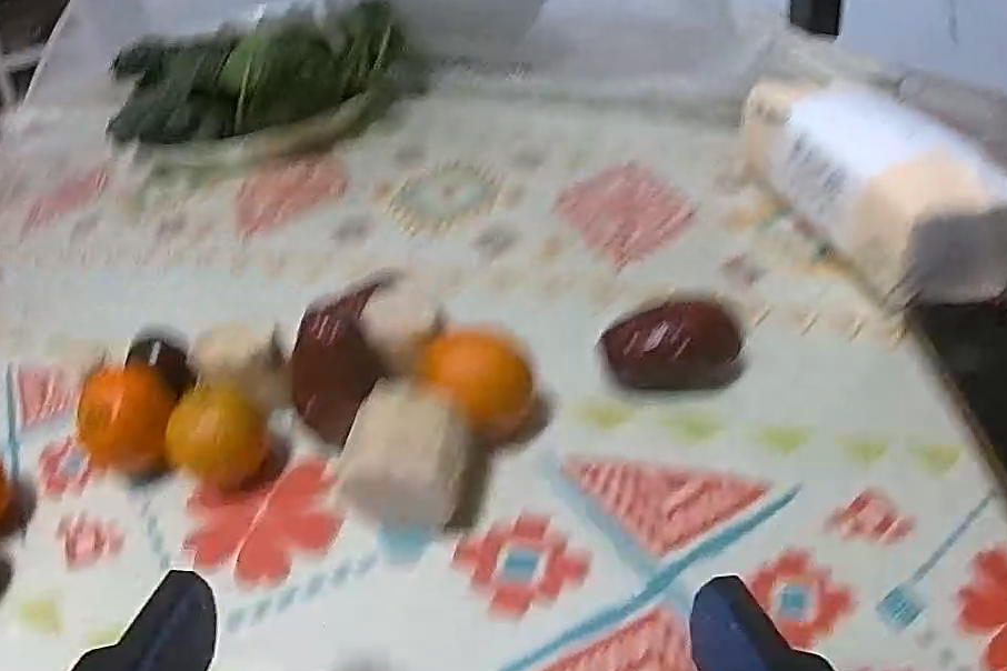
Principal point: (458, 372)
<question>Tell me the coordinates of the wrapped white roll in the camera's frame of reference, where the axes are x right, y down, z forward, in inches.</question>
<answer>(7.1, -3.3, 9.1)</answer>
